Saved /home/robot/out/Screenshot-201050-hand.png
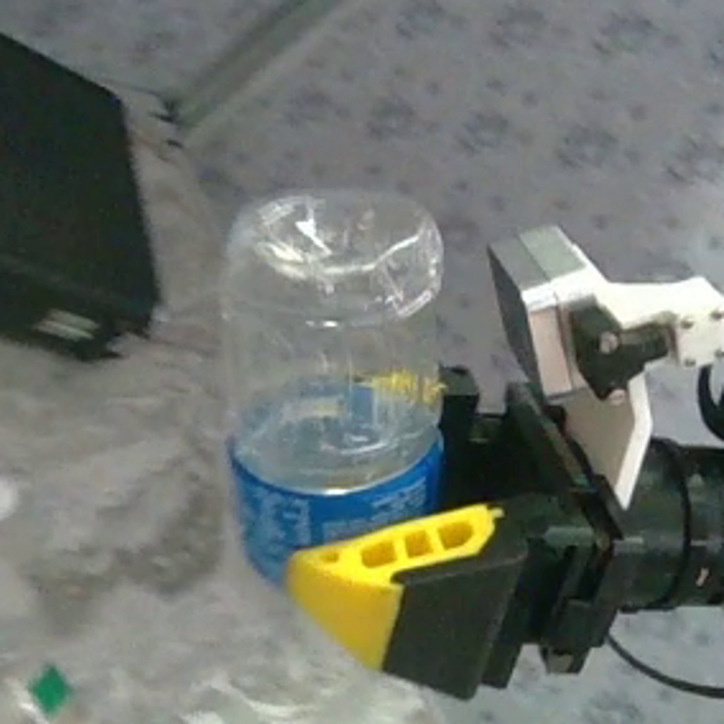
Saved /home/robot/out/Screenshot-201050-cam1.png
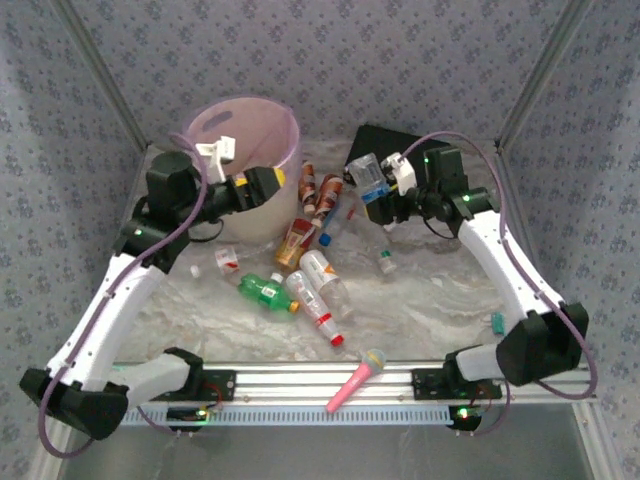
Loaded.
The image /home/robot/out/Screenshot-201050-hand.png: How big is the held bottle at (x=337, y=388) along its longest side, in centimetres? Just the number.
10.4
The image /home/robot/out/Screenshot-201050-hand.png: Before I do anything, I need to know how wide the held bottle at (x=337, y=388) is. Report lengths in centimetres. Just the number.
6.4
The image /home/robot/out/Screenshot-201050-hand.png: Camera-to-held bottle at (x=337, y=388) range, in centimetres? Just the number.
28.9
